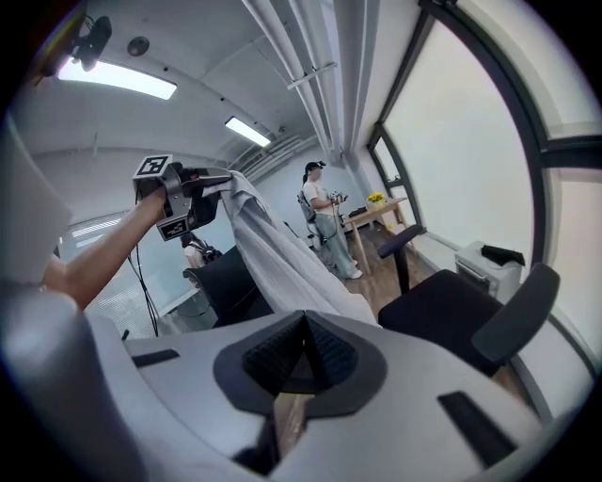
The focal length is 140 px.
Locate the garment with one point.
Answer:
(281, 264)

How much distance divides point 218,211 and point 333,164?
10.219 feet

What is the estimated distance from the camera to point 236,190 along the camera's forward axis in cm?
26.1

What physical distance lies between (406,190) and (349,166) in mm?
1817

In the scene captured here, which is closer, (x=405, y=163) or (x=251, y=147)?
(x=405, y=163)

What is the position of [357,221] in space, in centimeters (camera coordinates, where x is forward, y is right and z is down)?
(158.0, 62.1, -24.1)

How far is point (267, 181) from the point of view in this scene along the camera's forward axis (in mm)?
4103

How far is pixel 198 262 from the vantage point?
1.459 m

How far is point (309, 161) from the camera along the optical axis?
3635mm

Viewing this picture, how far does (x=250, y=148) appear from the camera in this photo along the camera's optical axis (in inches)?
113.30

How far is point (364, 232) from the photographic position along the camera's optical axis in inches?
131.38

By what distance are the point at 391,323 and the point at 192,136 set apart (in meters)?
3.747

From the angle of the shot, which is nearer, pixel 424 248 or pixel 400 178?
pixel 424 248

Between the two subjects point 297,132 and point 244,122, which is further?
point 297,132

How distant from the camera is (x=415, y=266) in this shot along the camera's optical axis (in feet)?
4.407

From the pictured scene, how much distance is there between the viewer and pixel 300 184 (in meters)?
3.891

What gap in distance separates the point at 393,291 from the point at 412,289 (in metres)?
0.744

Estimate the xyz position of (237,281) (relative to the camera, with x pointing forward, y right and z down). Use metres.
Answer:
(0.320, -0.163, 0.096)
